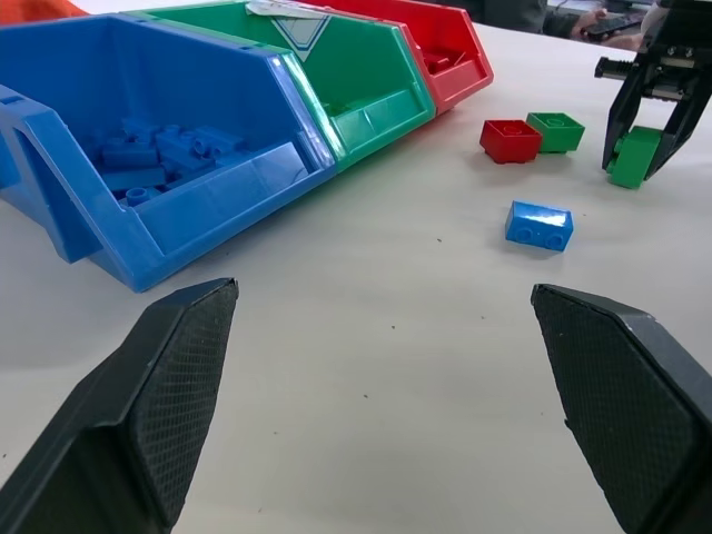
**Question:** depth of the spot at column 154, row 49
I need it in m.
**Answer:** ~0.249m

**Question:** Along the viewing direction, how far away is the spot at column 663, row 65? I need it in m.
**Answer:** ~0.279m

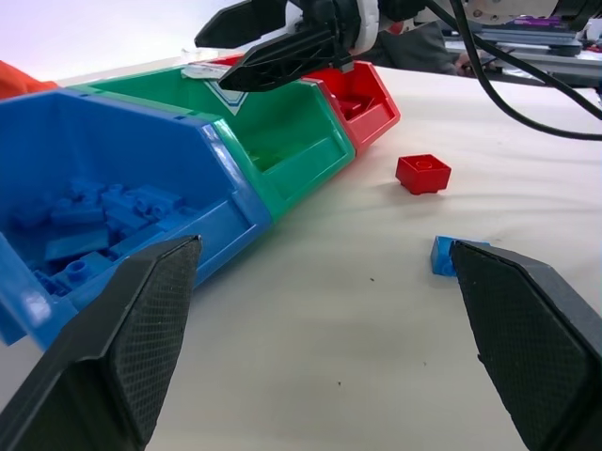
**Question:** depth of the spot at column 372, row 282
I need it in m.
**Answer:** ~0.210m

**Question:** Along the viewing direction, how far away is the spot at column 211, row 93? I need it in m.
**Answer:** ~0.317m

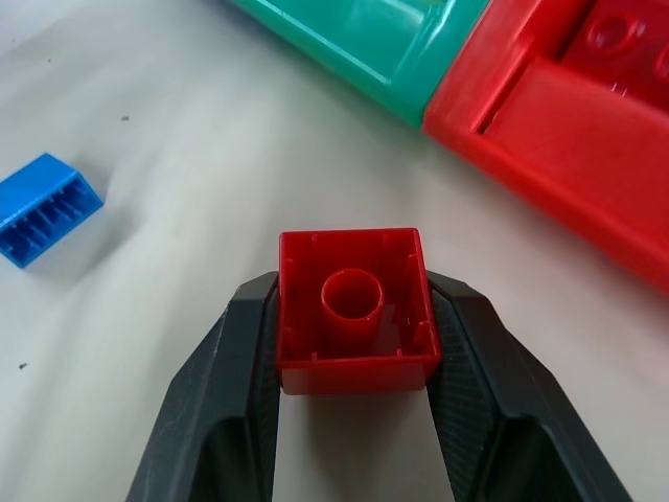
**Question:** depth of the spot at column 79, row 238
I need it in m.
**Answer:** ~0.135m

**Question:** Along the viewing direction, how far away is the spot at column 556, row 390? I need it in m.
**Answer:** ~0.060m

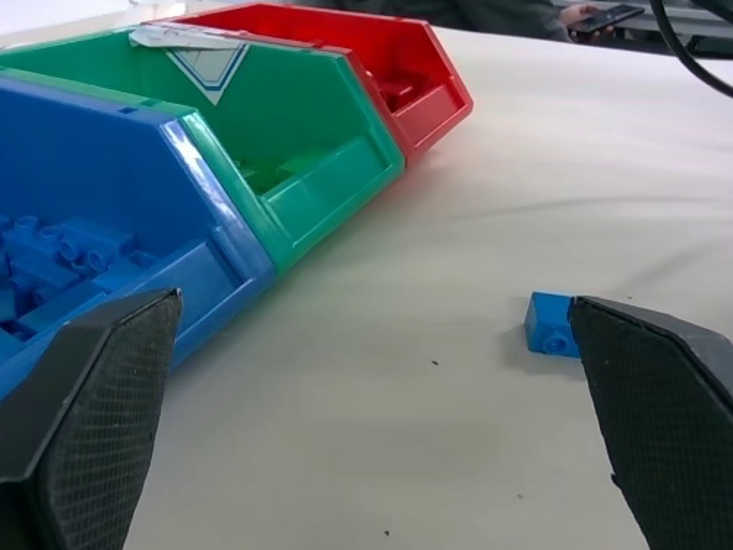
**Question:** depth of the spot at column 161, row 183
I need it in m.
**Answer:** ~0.193m

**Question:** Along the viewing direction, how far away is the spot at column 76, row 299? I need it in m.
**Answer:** ~0.198m

